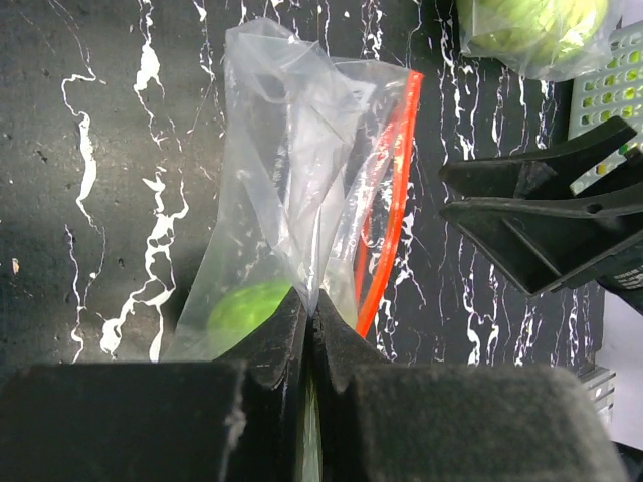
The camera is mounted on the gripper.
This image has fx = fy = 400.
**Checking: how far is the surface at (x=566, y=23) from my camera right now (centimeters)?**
It's roughly 35.9 cm from the lens.

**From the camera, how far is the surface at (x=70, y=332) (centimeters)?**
Its depth is about 22.1 cm.

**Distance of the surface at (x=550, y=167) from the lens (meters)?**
Maybe 0.269 m.

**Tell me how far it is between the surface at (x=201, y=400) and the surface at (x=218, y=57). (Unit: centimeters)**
About 26.8 cm.

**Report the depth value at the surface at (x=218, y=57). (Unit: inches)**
10.1 in, roughly.

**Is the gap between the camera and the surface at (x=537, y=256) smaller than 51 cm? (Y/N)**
Y.

